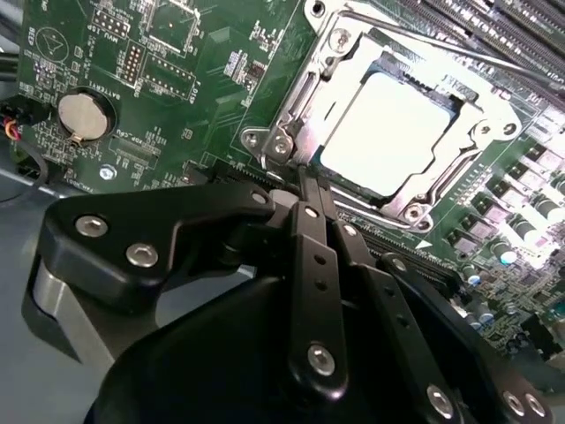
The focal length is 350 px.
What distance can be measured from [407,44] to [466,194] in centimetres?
7.6

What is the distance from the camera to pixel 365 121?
0.454ft

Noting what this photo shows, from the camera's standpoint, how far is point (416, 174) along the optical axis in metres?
0.151

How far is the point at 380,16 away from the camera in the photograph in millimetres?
124

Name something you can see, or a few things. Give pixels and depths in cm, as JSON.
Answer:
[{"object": "round coin battery", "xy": [85, 116], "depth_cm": 14.2}, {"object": "thin locking lever", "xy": [423, 39], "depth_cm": 12.8}, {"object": "cpu cover", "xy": [438, 181], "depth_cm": 15.4}, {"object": "green motherboard", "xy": [203, 54], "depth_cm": 13.5}]

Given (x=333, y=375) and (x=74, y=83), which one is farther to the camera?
(x=74, y=83)

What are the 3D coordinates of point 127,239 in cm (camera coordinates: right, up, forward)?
(-3.2, -0.6, 7.3)

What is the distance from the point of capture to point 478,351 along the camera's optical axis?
0.285ft

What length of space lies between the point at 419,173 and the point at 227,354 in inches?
4.69

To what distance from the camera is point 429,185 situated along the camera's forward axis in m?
0.155

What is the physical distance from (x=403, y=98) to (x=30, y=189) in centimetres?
15.4

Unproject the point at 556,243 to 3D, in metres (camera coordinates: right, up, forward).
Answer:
(0.141, -0.017, 0.177)

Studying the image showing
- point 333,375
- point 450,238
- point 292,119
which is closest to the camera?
point 333,375

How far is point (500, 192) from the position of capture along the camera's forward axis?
0.157 m

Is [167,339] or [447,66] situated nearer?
[167,339]

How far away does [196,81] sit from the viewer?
14.0 cm

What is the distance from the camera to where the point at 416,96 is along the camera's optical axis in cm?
13.2

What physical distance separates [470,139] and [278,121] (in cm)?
8.1
